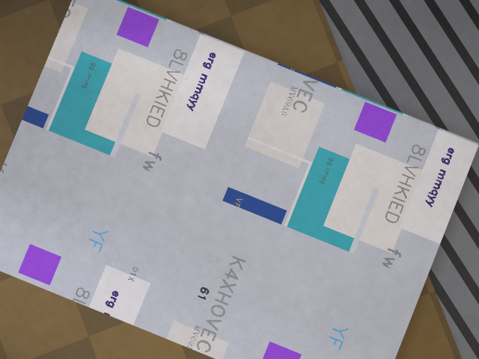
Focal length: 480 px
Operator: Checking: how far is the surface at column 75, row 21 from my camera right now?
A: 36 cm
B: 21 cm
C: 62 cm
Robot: B
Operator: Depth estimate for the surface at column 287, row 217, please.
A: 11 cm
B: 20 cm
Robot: B
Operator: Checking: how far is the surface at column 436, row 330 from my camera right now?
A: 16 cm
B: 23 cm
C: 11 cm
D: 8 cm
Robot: B
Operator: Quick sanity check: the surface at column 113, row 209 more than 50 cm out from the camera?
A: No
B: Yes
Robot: A
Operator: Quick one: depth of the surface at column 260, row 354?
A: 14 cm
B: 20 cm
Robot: B
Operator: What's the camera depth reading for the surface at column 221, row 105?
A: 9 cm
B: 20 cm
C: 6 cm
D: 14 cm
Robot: B
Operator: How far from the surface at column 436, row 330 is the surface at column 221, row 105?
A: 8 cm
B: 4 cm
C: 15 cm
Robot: C
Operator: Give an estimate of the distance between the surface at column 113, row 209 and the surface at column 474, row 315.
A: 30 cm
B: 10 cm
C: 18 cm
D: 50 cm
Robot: C
